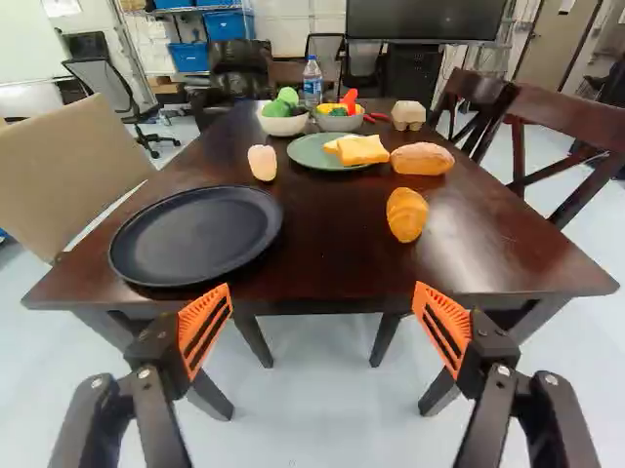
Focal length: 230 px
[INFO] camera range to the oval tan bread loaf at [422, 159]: 50.4 centimetres
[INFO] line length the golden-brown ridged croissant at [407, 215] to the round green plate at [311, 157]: 34.1 centimetres
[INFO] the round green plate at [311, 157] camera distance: 59.6 centimetres
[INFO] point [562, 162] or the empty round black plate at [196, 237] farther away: Point [562, 162]
